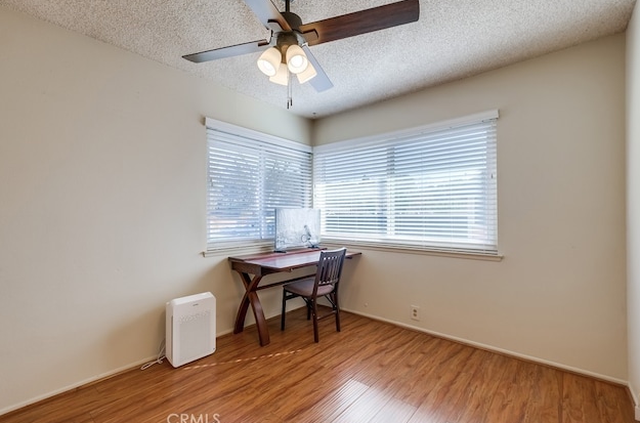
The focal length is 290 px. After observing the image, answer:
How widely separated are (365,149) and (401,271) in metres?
1.49

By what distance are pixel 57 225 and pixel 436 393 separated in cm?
284

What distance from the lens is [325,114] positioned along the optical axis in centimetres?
377

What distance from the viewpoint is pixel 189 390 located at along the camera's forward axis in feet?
6.65

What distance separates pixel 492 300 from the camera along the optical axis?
260cm

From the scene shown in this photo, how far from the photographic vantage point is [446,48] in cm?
228

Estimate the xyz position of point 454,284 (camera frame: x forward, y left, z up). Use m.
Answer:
(2.81, -1.28, -0.70)

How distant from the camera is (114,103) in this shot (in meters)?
2.26

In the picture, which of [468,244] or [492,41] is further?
[468,244]

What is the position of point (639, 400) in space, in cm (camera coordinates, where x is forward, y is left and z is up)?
(174, -190, -113)

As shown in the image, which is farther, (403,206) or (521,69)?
(403,206)

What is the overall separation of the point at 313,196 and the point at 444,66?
2.16 m

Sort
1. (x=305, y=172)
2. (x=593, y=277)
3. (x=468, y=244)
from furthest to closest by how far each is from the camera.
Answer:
(x=305, y=172), (x=468, y=244), (x=593, y=277)

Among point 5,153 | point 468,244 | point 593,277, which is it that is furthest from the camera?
point 468,244

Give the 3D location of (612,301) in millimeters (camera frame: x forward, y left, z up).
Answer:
(2113, -2110, -649)

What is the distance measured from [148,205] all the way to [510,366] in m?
3.22

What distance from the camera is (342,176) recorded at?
3.76 m

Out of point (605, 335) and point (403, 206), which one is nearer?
point (605, 335)

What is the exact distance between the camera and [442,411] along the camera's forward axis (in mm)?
1832

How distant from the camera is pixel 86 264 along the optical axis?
2122 millimetres

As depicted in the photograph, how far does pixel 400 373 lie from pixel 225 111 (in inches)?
113

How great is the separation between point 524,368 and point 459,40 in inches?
101

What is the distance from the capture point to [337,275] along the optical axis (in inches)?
120
